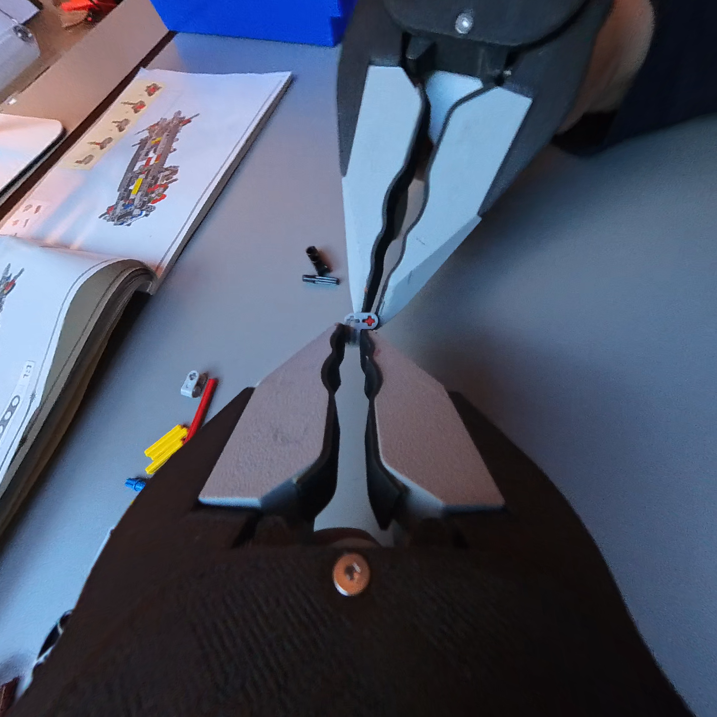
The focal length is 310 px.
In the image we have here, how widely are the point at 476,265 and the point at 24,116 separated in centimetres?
56.1

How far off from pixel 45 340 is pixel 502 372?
258 millimetres

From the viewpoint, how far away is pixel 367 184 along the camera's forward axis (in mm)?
131

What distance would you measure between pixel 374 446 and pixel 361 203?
0.346ft

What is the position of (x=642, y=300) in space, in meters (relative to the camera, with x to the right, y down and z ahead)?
(0.155, -0.032, 0.170)

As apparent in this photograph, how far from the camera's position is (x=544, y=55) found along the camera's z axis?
0.353ft

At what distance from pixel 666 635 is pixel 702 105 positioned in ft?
0.922

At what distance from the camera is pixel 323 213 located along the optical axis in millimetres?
232

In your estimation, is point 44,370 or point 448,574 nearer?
point 448,574

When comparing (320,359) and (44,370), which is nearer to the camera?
(320,359)

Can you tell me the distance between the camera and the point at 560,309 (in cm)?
17.5

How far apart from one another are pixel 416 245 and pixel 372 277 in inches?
0.90

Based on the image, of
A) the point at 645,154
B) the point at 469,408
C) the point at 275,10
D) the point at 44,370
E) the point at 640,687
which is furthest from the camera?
the point at 275,10

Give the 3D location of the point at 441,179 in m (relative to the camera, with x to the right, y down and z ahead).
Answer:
(0.033, -0.071, 0.123)

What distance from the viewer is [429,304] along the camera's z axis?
188 millimetres

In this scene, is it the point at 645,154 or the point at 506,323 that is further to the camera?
the point at 645,154

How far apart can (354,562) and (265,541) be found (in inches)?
0.67

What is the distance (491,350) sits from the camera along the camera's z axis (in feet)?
0.562

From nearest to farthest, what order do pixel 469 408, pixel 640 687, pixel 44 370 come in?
pixel 640 687, pixel 469 408, pixel 44 370

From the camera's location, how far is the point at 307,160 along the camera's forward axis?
260 mm

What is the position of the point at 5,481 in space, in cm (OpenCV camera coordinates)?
(-18.4, 6.4, 16.1)

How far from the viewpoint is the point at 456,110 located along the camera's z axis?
4.61 inches

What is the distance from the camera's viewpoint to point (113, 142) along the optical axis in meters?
0.308
